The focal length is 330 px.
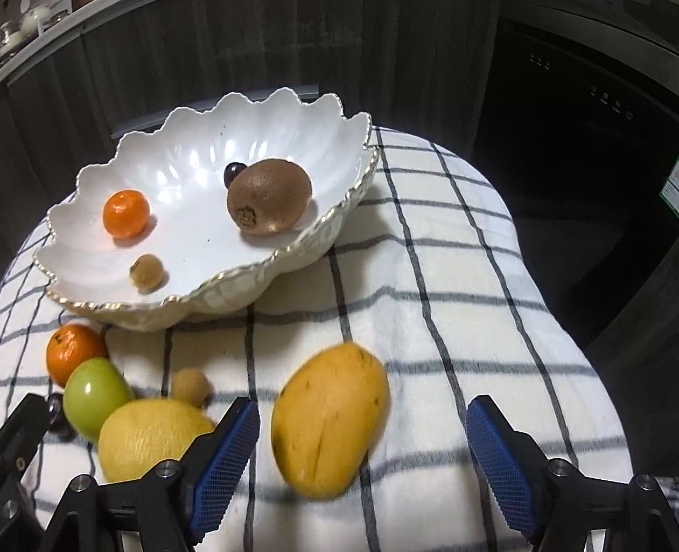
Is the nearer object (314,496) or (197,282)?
(314,496)

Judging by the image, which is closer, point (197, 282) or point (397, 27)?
point (197, 282)

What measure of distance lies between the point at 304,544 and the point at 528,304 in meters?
0.206

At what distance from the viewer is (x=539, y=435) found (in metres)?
0.145

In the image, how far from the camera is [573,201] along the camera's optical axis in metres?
0.435

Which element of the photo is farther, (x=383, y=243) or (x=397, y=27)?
(x=397, y=27)

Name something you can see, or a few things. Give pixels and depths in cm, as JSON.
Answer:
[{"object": "mango", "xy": [329, 418], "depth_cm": 13.3}]

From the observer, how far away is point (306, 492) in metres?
0.125

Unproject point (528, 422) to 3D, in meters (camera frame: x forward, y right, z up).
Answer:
(0.152, 0.106, -0.080)

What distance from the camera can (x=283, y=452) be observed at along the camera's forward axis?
0.430 ft

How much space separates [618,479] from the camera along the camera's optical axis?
0.379ft

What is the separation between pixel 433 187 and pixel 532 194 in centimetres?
39.4

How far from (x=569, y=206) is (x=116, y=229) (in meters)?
0.611

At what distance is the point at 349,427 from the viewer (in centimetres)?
13.2

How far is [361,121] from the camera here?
247 millimetres

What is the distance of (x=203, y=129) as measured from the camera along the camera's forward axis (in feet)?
1.072

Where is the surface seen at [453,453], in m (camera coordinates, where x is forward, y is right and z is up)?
(0.145, 0.058, -0.090)

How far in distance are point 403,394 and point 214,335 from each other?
0.405ft
